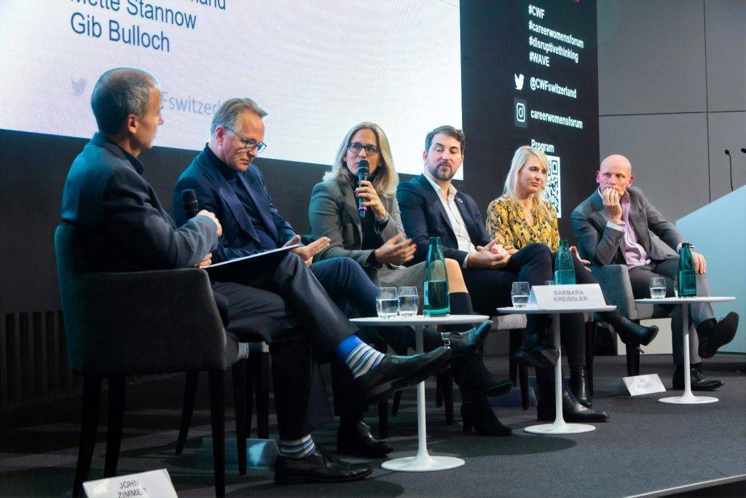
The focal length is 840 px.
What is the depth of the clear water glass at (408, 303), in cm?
243.6
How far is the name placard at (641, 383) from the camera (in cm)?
407.4
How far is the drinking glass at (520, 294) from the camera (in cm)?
302.9
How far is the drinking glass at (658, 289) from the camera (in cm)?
383.8
